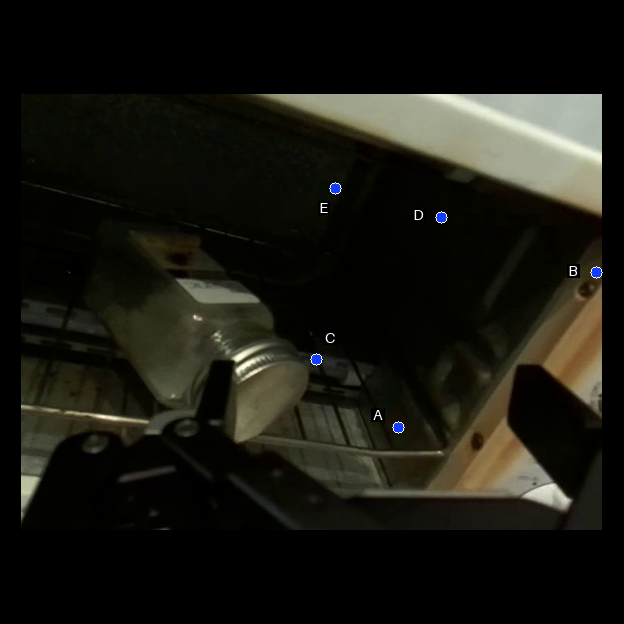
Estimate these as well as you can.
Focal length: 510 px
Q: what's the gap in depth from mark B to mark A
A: around 8.2 cm
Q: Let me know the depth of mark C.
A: around 30.9 cm
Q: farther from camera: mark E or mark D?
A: mark E
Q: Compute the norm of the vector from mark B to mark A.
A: around 12.3 cm
